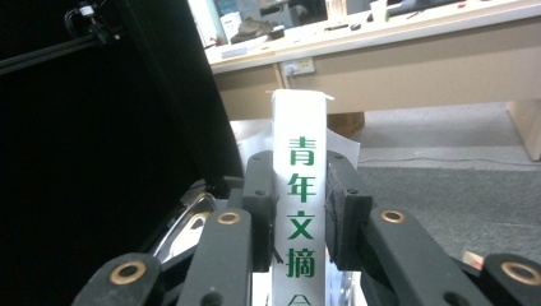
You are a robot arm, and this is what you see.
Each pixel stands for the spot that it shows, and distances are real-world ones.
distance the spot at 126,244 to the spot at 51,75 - 80.4 cm
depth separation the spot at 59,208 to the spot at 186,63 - 17.9 cm
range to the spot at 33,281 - 102.1 cm
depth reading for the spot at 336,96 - 152.0 cm
